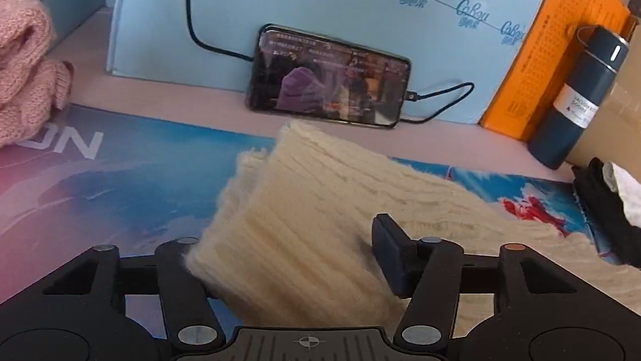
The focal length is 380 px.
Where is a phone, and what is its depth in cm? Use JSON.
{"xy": [328, 82], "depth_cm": 34.9}
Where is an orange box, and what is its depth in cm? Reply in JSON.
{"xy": [560, 49], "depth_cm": 47.1}
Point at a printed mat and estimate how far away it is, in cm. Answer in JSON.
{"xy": [28, 213], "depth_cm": 15.5}
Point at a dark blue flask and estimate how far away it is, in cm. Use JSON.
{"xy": [576, 100], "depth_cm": 45.1}
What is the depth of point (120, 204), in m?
0.189
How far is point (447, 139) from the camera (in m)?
0.433
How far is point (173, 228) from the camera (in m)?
0.191
